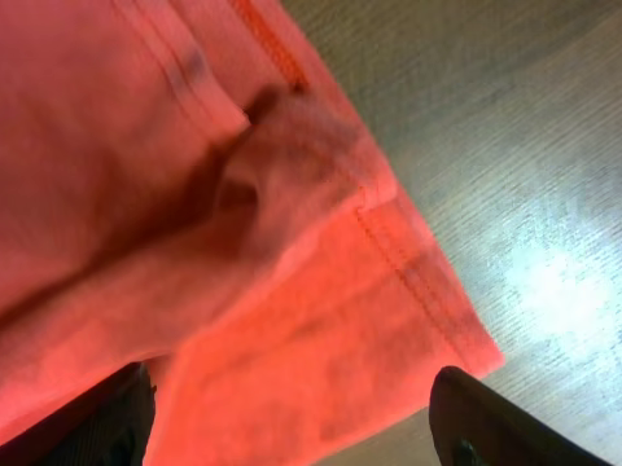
Question: Relative to the gripper's current aim, how far over and up or down is the red cloth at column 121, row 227? (in meters)
Answer: Left 0.06m, up 0.01m.

Question: tcp to the red cloth along the approach axis, how far
(in meters)
Answer: 0.07m.

